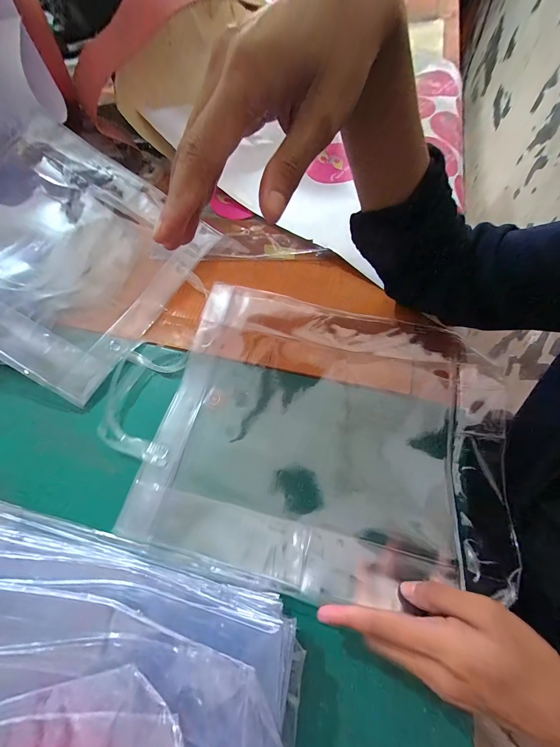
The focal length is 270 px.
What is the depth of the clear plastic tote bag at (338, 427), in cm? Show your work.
Edges: (113, 528), (511, 528)
Real span ≈ 39.6 cm
Span in the image = 511 - 113 = 398 px
Depth = focal length × real span / span in the image = 270 × 39.6 / 398 = 26.9 cm
